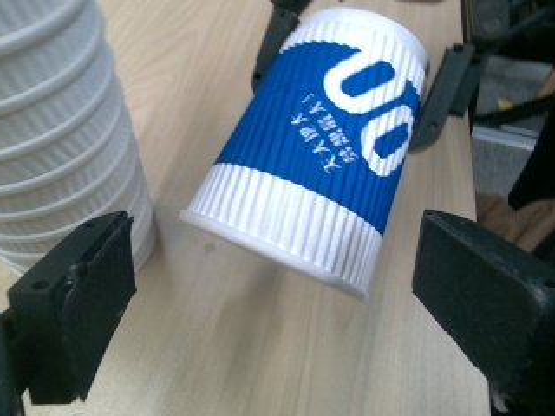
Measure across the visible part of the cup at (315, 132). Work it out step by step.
True size ≈ 5.7 cm
Endpoints: (250, 104), (401, 170)
Apparent size = sqrt((401 - 250)^2 + (170 - 104)^2) = 165 px
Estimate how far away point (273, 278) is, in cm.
20.7
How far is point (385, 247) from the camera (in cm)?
22.2
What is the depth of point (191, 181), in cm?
24.3
